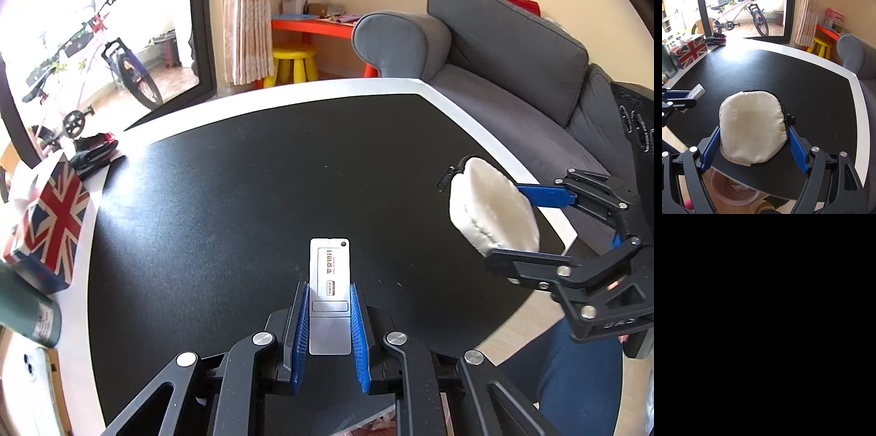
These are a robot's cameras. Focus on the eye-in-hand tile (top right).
Prompt: Looking at the picture, what's the actual width of the cream padded pouch at pixel (752, 127)? Roughly is fine.
Response: ~7 cm

Prompt: closer one? the cream padded pouch at pixel (752, 127) / the Union Jack tissue box at pixel (691, 52)
Response: the cream padded pouch

Prompt: how far away is the Union Jack tissue box at pixel (691, 52) from the cream padded pouch at pixel (752, 127)
Roughly is fine.
Response: ~45 cm

